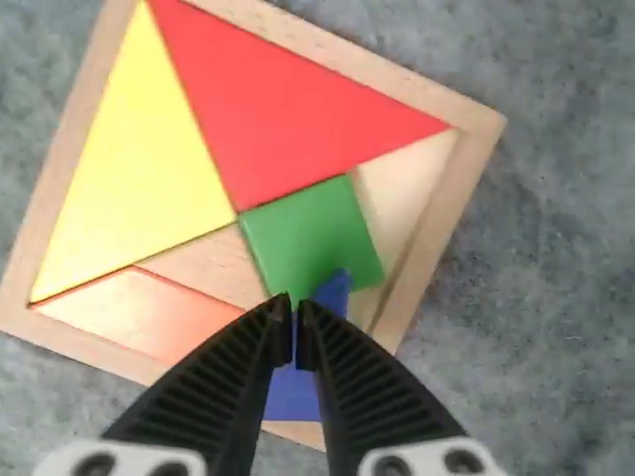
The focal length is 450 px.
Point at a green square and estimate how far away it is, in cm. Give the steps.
Pixel: (310, 233)
Opposite edges: (258, 266), (365, 227)
Size in pixels = √((365 - 258)² + (266 - 227)²) = 114 px
Actual size ≈ 3.6 cm
Depth = focal length · actual size / size in pixels = 450 · 3.6 / 114 = 14.2 cm
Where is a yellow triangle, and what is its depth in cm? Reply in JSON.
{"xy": [146, 192], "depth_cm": 13.9}
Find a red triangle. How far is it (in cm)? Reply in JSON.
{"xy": [285, 123], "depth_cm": 13.7}
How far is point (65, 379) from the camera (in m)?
0.15
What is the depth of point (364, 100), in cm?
13.7
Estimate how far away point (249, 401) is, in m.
0.09
